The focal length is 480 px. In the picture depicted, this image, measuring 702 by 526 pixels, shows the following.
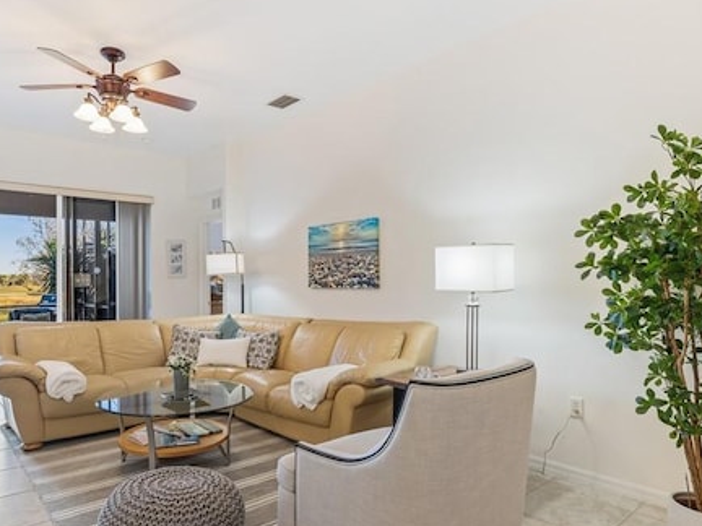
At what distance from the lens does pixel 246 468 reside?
292 centimetres

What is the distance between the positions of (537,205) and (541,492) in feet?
5.58

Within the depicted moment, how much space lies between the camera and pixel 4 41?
3059mm

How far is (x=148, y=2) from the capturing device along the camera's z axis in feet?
8.99

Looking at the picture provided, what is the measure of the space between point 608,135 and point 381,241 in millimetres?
1770

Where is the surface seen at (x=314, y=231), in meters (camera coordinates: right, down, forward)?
(-0.38, -0.30, 4.67)

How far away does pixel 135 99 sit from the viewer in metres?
4.15

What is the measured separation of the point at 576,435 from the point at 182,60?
3.67 meters

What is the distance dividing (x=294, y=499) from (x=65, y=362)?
2.60 metres

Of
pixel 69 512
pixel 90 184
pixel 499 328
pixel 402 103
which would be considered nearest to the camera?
pixel 69 512

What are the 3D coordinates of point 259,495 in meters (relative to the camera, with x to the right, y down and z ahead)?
(-0.51, 1.29, 2.55)

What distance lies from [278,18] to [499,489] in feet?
9.32

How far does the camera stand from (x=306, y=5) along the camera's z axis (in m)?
2.91

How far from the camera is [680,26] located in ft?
8.93

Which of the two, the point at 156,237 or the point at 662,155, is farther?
the point at 156,237

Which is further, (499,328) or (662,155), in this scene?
(499,328)

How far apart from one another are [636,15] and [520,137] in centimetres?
81

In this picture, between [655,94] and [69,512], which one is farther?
[655,94]

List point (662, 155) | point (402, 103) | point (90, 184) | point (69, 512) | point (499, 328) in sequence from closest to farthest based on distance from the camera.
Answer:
point (69, 512) < point (662, 155) < point (499, 328) < point (402, 103) < point (90, 184)

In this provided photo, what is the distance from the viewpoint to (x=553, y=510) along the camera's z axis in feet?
8.48

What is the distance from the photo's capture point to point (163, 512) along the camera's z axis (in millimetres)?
1725

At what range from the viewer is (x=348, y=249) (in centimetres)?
435

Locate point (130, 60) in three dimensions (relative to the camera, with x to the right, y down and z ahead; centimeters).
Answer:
(-162, -148, 341)
